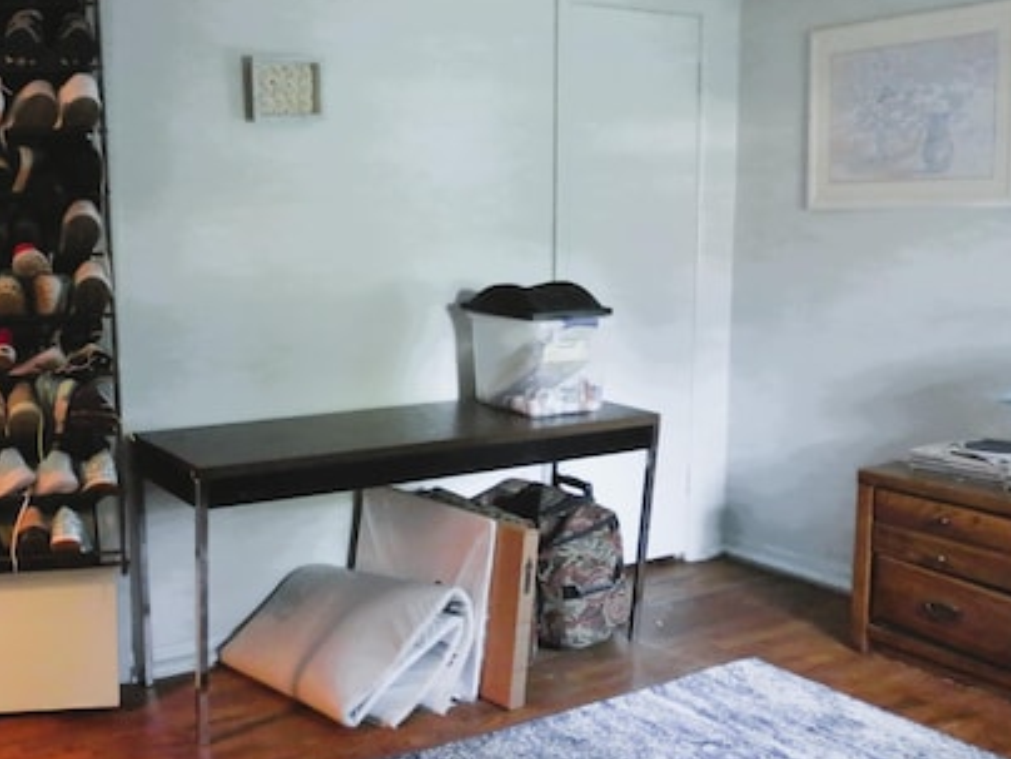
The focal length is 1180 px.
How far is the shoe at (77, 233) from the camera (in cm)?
278.5
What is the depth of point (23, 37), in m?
2.754
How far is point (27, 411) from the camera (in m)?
2.788
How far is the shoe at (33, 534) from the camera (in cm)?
280.5
